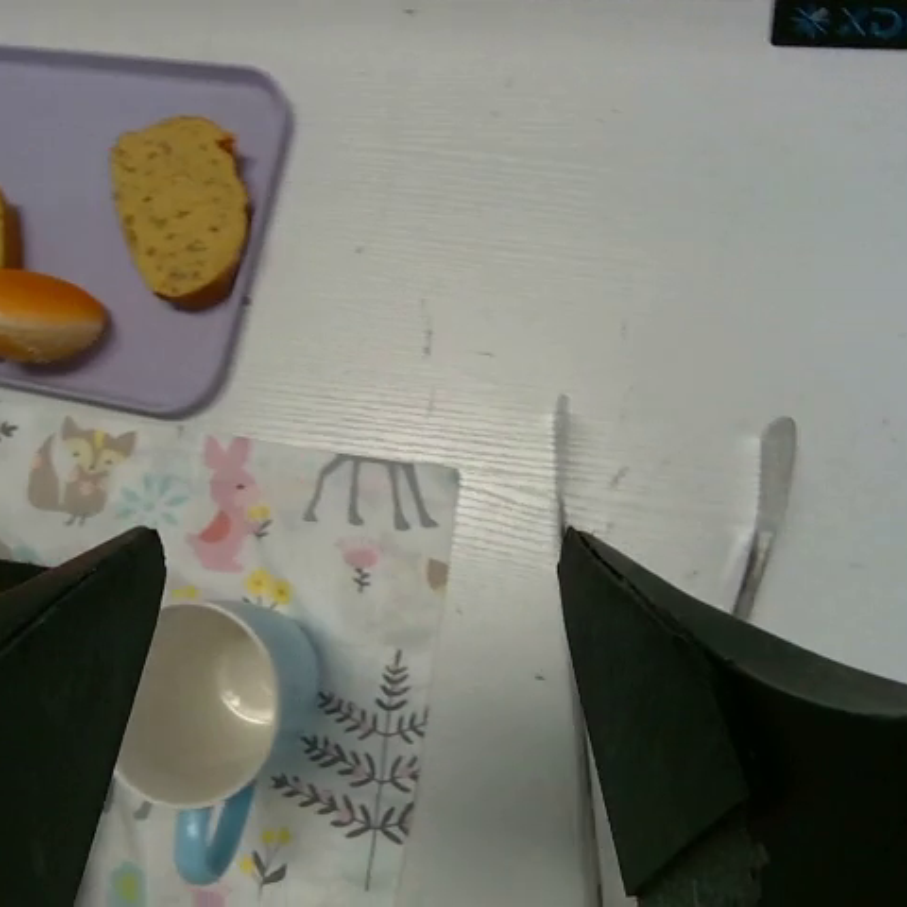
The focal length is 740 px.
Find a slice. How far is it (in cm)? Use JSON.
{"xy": [174, 171], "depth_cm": 42.8}
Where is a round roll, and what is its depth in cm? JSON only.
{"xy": [19, 316], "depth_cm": 39.8}
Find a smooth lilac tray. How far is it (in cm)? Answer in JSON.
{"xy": [27, 121], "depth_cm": 48.2}
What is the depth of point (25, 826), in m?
0.095
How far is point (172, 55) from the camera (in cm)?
47.2
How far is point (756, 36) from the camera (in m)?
0.411
